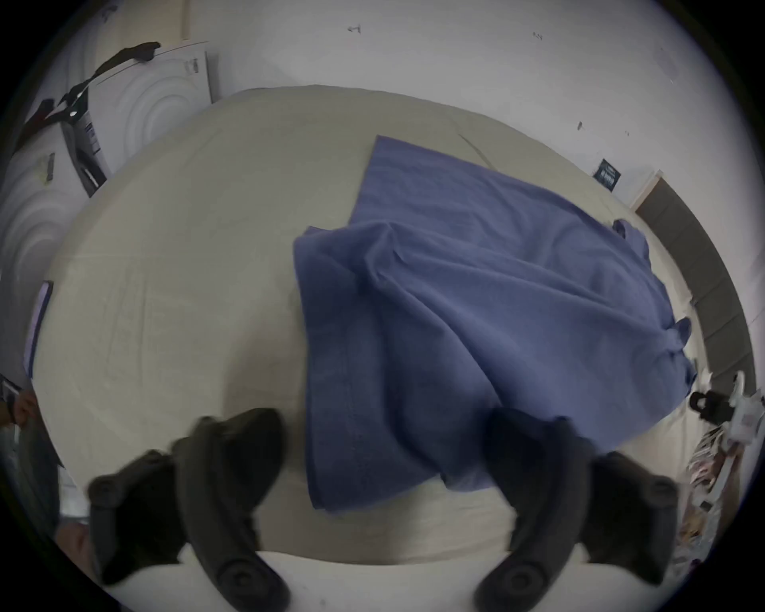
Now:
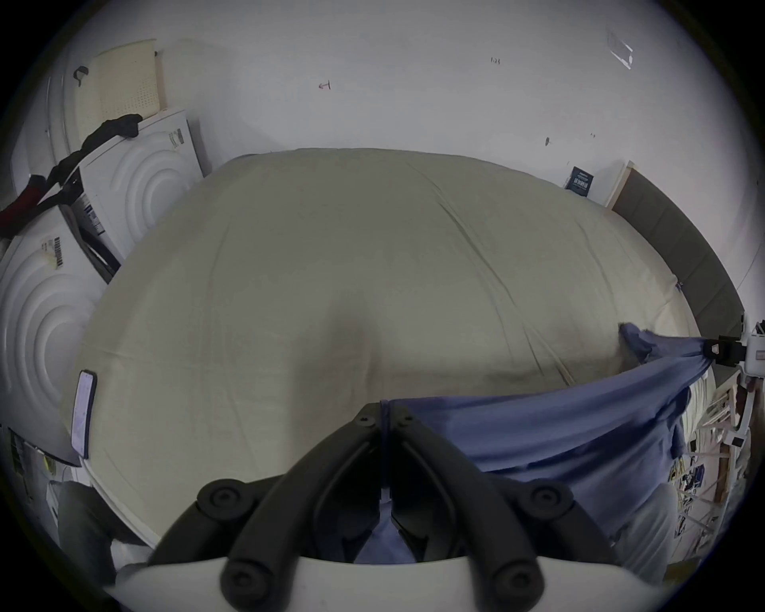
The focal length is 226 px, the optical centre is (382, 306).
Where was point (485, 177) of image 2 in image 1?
[512, 135]
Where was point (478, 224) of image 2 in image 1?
[505, 160]
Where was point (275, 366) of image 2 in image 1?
[207, 247]
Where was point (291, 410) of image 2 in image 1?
[203, 307]
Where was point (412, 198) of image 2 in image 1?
[431, 124]
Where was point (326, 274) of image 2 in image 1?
[310, 159]
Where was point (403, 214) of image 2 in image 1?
[418, 131]
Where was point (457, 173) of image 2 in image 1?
[483, 124]
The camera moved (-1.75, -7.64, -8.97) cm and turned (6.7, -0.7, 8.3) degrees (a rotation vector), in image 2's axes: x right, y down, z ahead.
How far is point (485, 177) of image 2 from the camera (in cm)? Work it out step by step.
In image 1: (512, 135)
Lens distortion: too large to triangulate
Depth by eye ~ 60.6 cm
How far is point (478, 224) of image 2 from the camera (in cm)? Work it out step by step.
In image 1: (505, 160)
Lens distortion: too large to triangulate
Depth by eye ~ 41.4 cm
